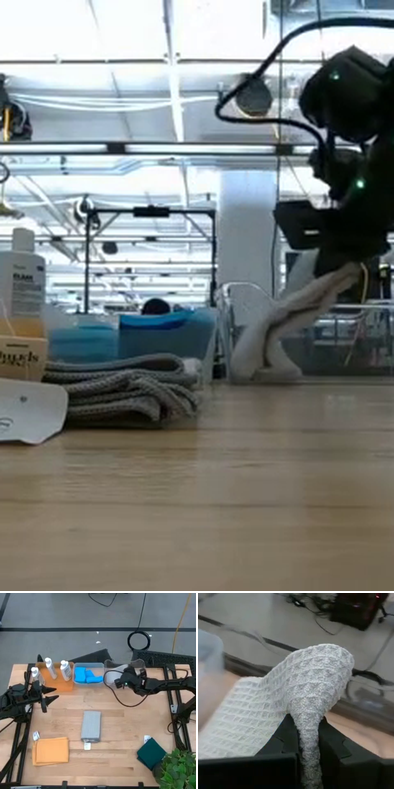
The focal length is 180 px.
Question: Ranking pixel (x=245, y=600) and the pale waffle cloth near (x=294, y=696) by distance from the camera, which comes out farther?
Answer: pixel (x=245, y=600)

Question: Is pixel (x=222, y=604) less than 85 centimeters from the camera? (yes/no)
Answer: no

Question: Need to know if pixel (x=389, y=757) is further from the camera than pixel (x=367, y=607). (yes/no)
Answer: no

Question: distance camera pixel (x=304, y=756)
Answer: 7.7 centimeters

Question: Between pixel (x=264, y=632) and pixel (x=295, y=678), which is nearer the lens?
Answer: pixel (x=295, y=678)

